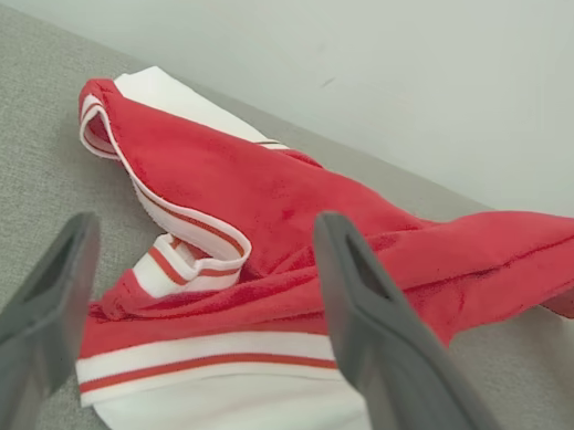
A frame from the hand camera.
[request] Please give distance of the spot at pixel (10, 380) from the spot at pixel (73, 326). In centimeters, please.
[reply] 1.7 cm
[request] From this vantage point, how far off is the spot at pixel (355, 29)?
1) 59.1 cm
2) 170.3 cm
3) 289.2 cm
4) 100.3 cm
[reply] 1
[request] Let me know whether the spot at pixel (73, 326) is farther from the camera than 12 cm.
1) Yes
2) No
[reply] 2
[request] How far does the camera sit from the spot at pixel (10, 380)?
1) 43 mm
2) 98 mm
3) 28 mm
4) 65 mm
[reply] 4
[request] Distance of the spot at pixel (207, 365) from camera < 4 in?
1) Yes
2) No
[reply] 2
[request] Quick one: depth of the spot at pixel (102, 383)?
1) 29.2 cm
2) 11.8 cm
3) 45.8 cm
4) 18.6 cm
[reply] 4
